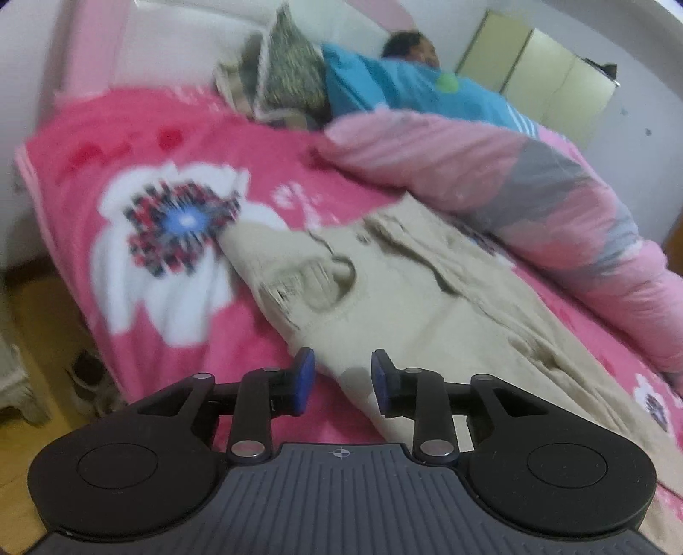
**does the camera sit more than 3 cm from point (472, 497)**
Yes

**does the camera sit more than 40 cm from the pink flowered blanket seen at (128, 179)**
No

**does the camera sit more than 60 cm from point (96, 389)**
No

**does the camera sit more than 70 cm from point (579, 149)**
Yes

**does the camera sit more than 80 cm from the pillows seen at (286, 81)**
No

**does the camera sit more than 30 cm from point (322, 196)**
Yes

